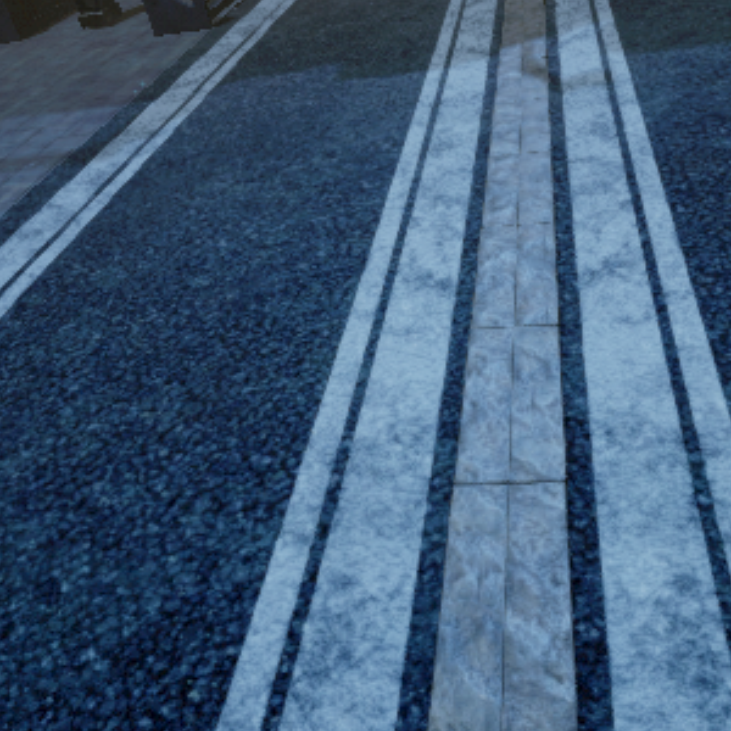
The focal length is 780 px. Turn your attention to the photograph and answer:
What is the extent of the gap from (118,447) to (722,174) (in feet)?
15.5

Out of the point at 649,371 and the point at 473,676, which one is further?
the point at 649,371

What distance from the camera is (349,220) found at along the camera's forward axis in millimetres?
6319

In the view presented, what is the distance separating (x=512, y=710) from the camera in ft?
9.98

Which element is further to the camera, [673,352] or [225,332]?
[225,332]

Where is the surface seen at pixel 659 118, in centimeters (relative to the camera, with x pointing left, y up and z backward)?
(-268, 226, -669)

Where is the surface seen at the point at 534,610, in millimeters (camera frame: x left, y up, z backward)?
(-716, -999, -3319)

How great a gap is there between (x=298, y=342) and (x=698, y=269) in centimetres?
265

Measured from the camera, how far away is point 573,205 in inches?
231

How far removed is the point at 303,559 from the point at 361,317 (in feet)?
6.18

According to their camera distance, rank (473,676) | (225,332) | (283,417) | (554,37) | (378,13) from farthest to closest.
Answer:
(378,13) > (554,37) > (225,332) > (283,417) > (473,676)

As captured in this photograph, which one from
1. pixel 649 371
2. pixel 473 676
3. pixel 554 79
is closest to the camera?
pixel 473 676

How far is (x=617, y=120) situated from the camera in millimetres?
6820

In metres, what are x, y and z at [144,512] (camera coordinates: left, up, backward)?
(1.12, -0.74, -4.27)

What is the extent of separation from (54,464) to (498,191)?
12.3 ft

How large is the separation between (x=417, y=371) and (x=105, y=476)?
184 centimetres

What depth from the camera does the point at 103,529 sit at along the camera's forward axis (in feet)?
13.9

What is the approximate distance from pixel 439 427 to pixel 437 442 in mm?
110

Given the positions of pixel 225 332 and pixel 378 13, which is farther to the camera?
pixel 378 13

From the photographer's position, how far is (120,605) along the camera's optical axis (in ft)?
12.6

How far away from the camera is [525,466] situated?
3.92 meters

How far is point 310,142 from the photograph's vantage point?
25.5 ft

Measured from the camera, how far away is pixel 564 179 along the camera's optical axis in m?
6.22
